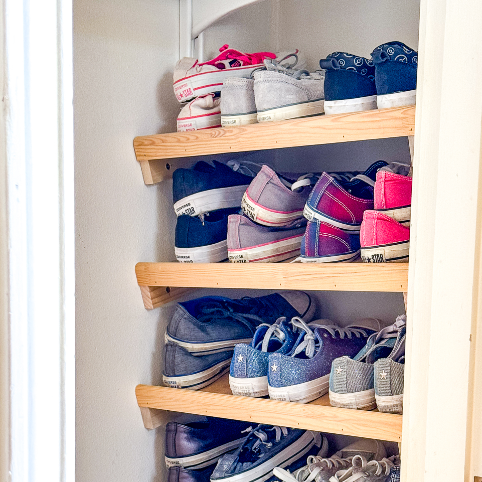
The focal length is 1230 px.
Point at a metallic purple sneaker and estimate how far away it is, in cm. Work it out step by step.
Pixel: (314, 359)
Endpoints: (269, 394), (376, 319)
Size in pixels = √((376 - 269)² + (394 - 319)²) = 131 px
Physical size ≈ 17.2 cm
Distance from the camera = focal length · physical size / size in pixels = 1230 · 17.2 / 131 = 161.5 cm
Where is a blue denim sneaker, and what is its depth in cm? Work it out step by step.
Pixel: (231, 319)
Endpoints: (164, 335), (313, 303)
Size in pixels = √((313 - 164)² + (335 - 303)²) = 152 px
Physical size ≈ 21.7 cm
Distance from the camera = focal length · physical size / size in pixels = 1230 · 21.7 / 152 = 175.6 cm
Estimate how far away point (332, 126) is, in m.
1.52
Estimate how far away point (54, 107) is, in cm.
92.8
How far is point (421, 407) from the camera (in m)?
1.43
